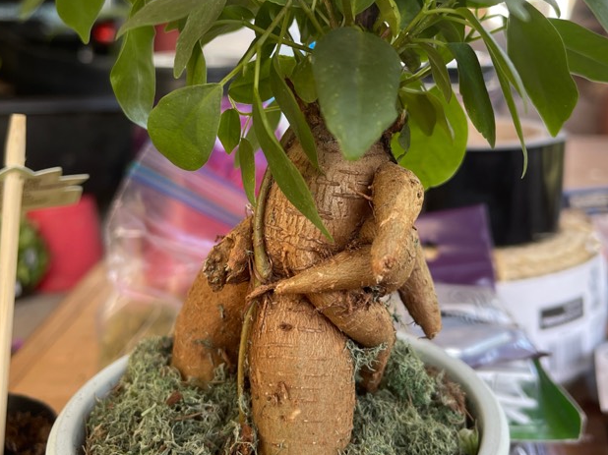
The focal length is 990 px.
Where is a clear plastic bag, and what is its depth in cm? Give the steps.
Pixel: (161, 242)
Opposite edges: (102, 364), (216, 147)
Size in the image = sqrt((216 - 102)^2 + (364 - 147)^2) = 245 px
Physical size ≈ 11.3 cm
Depth = focal length * physical size / size in the image = 990 * 11.3 / 245 = 45.7 cm
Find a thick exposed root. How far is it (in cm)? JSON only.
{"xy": [299, 388], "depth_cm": 26.9}
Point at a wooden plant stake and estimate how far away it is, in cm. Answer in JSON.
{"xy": [4, 301], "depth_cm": 30.9}
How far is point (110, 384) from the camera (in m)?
0.302
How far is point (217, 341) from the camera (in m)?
0.297
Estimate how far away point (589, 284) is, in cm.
41.4
